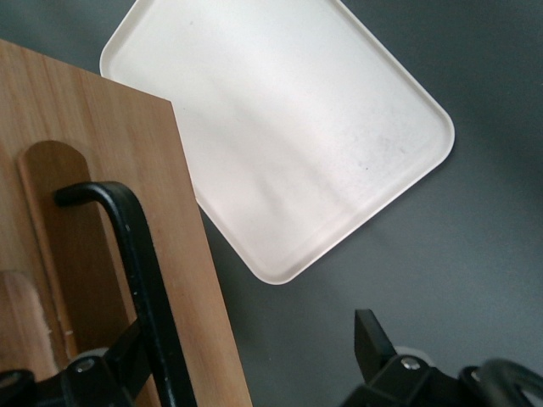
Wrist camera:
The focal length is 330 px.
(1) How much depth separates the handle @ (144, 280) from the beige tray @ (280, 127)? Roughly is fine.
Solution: 257 mm
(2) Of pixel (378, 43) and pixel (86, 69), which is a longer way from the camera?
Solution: pixel (86, 69)
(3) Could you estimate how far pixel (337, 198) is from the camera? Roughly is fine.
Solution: 362 mm
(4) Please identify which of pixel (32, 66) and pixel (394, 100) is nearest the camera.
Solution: pixel (32, 66)
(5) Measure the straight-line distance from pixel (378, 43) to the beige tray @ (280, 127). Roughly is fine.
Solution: 132 mm
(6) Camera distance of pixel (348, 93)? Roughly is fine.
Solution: 346 mm
